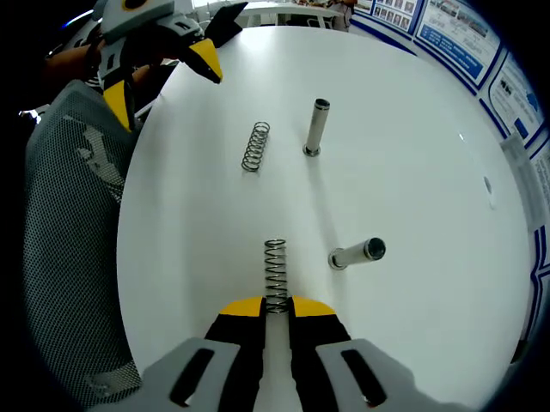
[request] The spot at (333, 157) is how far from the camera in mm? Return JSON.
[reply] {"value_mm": 161}
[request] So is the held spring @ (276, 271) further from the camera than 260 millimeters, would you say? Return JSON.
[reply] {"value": false}
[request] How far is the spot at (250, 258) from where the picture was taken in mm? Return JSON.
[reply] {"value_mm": 130}
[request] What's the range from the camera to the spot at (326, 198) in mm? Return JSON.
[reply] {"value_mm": 147}
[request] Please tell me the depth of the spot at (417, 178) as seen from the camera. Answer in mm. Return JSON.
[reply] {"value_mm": 157}
